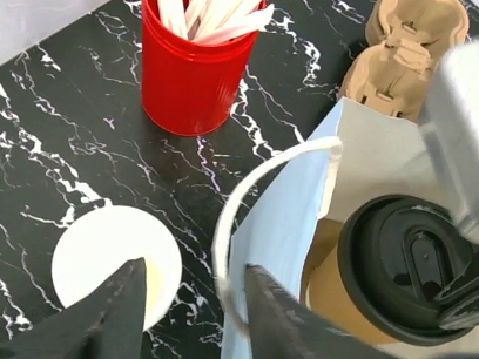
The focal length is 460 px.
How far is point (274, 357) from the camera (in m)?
0.090
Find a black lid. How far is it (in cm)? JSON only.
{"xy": [403, 251], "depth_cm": 25.2}
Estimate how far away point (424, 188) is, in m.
0.283
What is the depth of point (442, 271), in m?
0.252
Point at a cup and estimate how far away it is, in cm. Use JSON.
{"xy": [191, 79], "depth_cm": 40.9}
